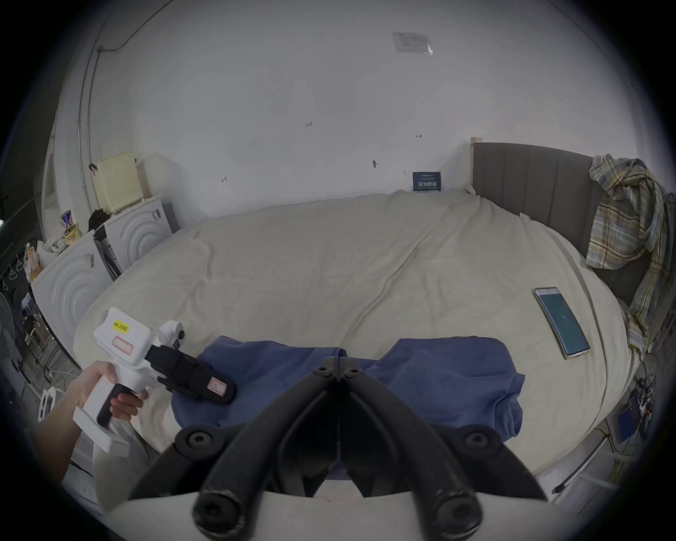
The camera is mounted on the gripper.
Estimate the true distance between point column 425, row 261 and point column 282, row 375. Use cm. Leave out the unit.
35.2

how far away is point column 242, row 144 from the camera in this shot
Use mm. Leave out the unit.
1008

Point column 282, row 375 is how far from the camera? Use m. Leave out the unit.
0.201

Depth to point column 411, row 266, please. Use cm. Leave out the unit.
40.2

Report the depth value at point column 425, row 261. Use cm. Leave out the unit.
40.6

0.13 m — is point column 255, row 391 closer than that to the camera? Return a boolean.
false

